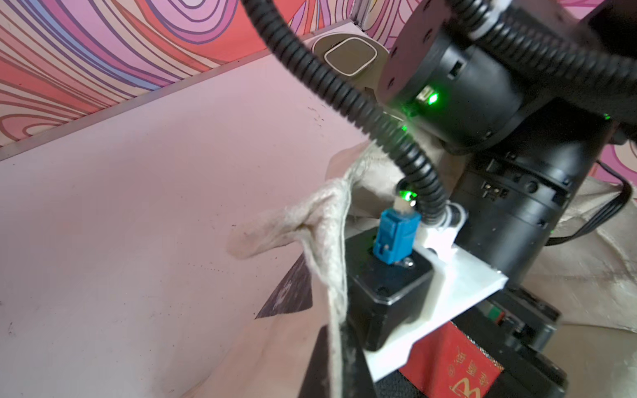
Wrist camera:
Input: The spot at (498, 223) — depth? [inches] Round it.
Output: 5 inches.
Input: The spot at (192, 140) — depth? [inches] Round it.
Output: 18 inches.
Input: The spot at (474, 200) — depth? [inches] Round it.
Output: 5 inches.
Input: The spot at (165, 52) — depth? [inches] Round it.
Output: 18 inches.
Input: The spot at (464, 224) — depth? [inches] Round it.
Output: 5 inches.
